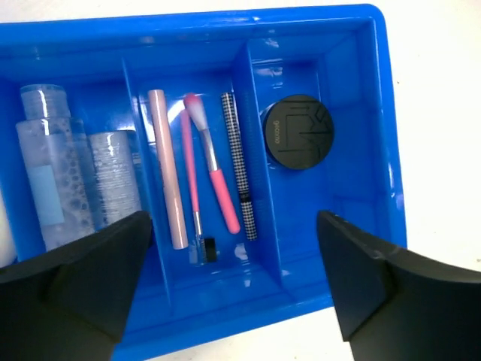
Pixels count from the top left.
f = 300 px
<question>With respect to the TCP, which is closer, the blue tray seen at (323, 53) or the compact seen at (297, 124)?</question>
<answer>The compact.</answer>
